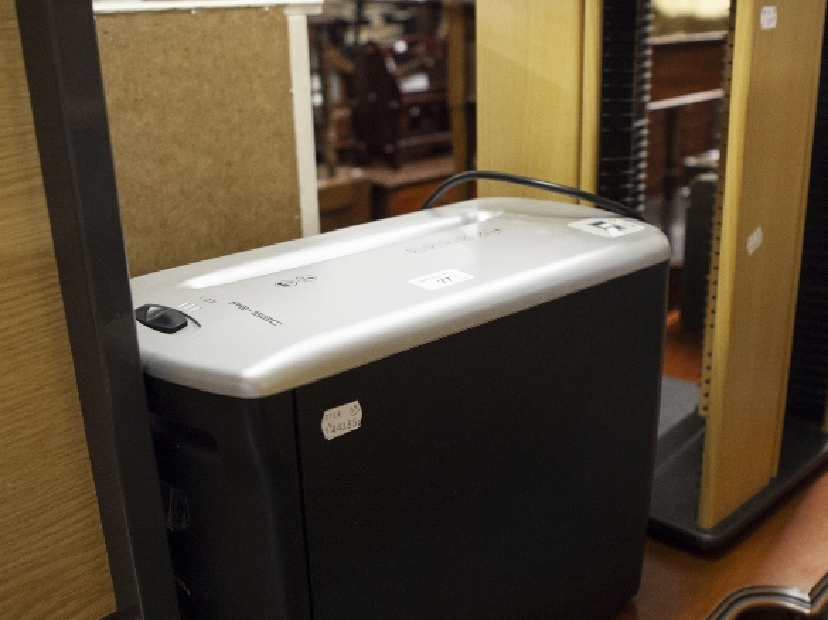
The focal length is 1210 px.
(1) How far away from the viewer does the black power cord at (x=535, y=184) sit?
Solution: about 98.4 cm
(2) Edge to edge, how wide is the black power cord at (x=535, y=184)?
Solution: about 0.7 cm
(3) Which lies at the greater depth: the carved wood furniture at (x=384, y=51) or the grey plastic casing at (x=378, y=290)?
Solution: the carved wood furniture
